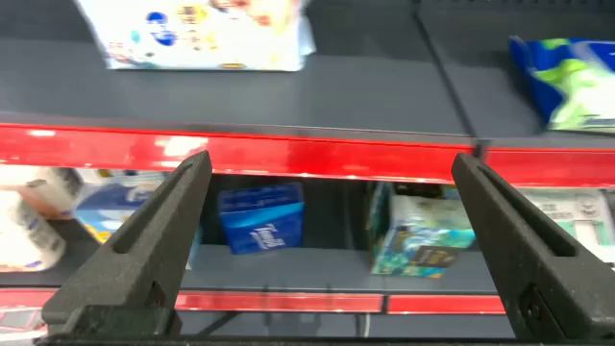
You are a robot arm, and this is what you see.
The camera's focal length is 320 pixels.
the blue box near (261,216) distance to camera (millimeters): 554
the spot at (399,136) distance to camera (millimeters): 297
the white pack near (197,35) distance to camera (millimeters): 308
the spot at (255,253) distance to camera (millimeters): 647
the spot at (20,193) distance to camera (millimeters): 598
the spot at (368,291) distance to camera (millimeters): 602
